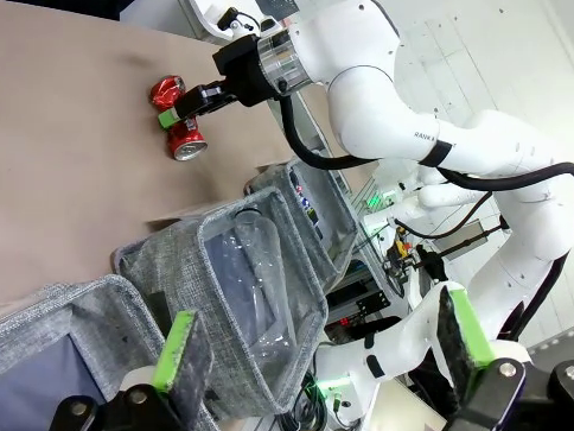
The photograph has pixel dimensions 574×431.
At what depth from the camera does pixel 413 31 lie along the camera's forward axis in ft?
9.692

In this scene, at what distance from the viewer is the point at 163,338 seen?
0.350 metres

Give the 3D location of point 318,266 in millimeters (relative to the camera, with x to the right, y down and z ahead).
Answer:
(54, 89, 746)

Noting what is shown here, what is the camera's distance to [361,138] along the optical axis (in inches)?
20.08

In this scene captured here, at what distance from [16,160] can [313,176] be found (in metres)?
0.718

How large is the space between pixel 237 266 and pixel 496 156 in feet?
1.294

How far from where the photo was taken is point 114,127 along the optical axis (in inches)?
20.50

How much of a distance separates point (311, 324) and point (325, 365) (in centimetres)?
37.8

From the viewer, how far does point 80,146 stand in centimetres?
45.2

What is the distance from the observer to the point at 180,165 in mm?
622

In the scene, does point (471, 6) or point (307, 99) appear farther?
point (471, 6)

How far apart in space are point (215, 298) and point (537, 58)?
3.240m

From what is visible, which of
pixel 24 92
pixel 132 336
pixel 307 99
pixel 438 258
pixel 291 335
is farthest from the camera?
pixel 438 258

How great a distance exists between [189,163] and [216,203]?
0.248 feet

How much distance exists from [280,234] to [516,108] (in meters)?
2.899

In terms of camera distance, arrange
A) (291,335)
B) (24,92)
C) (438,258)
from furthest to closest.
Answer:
(438,258) > (291,335) > (24,92)

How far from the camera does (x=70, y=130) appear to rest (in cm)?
44.9

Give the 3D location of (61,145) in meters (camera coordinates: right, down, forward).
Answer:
(-0.251, -0.075, 0.427)

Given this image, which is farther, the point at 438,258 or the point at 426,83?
the point at 426,83

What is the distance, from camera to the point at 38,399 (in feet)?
0.927

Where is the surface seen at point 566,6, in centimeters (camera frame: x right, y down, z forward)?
(191.0, -142.7, 226.4)

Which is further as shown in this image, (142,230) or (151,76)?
(151,76)

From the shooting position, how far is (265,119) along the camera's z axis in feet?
3.330
